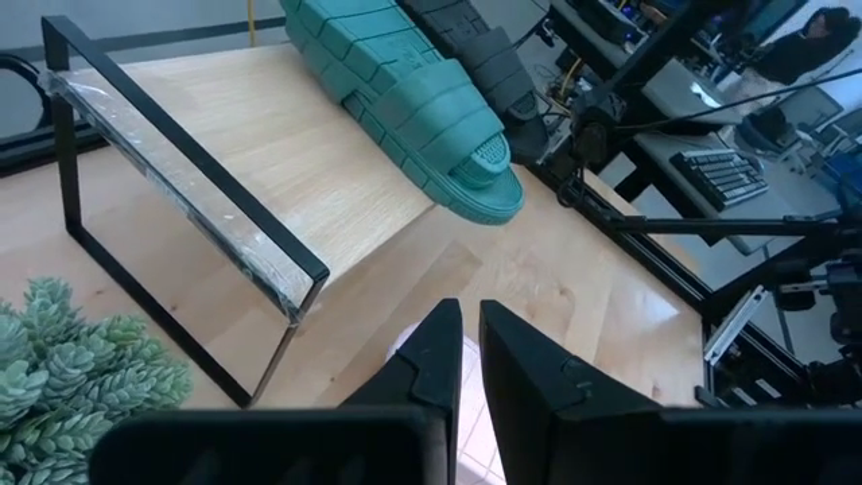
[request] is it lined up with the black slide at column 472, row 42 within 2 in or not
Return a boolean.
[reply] False
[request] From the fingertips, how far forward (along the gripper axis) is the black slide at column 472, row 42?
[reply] It's 13 in.
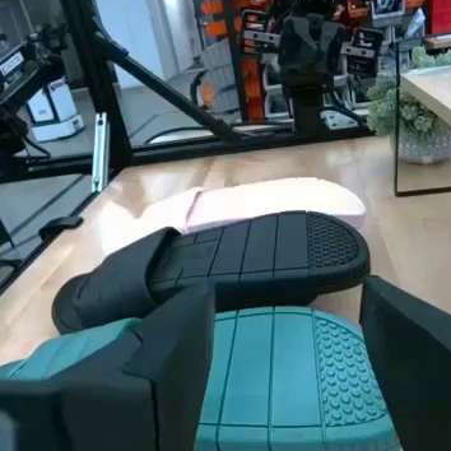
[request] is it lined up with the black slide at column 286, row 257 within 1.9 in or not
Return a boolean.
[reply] False
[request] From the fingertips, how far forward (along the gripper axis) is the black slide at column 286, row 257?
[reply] It's 7 in.
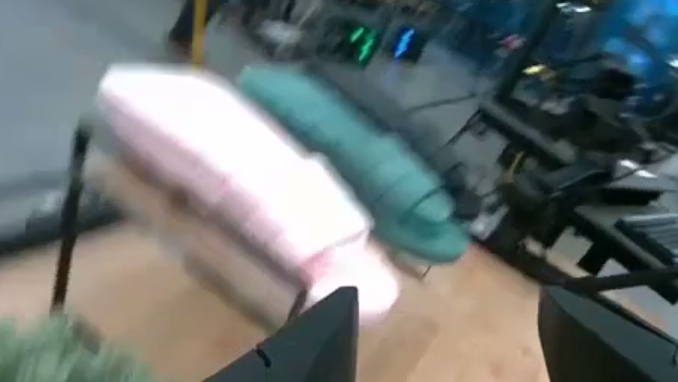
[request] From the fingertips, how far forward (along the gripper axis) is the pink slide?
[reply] It's 9 in.
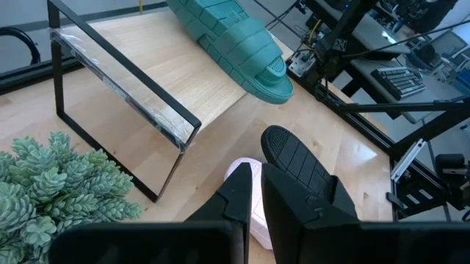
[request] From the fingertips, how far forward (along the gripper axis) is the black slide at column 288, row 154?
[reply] It's 12 in.
